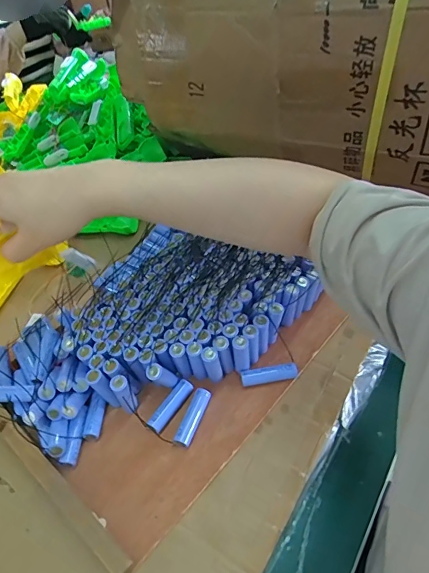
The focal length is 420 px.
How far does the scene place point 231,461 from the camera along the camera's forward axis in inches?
17.48

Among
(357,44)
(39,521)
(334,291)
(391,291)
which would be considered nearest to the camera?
(391,291)

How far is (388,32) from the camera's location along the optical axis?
1.535ft

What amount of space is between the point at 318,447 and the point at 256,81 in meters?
0.463

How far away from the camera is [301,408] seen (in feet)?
1.589

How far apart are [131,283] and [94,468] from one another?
216 mm

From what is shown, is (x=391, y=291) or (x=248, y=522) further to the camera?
(x=248, y=522)

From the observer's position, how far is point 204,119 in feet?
2.093

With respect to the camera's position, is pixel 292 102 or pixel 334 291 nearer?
pixel 334 291

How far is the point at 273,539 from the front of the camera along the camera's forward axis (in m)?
0.400

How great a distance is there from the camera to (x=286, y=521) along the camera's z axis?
411 millimetres

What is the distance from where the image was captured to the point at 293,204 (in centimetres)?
38.0

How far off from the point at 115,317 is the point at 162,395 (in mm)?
108

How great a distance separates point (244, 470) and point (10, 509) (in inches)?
9.53

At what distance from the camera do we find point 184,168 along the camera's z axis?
373 millimetres

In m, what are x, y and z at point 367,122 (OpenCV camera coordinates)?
(0.198, -0.212, 0.544)

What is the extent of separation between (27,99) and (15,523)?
94.0 centimetres

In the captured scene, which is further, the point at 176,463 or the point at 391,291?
the point at 176,463

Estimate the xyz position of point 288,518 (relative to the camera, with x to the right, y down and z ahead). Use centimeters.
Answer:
(7.3, 22.8, 41.2)

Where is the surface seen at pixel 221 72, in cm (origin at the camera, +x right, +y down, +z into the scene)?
(0.9, -29.3, 57.6)

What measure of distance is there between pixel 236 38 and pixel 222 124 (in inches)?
4.71

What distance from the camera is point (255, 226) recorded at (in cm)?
39.7

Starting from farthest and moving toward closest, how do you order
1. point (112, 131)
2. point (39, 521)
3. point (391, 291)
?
1. point (112, 131)
2. point (39, 521)
3. point (391, 291)
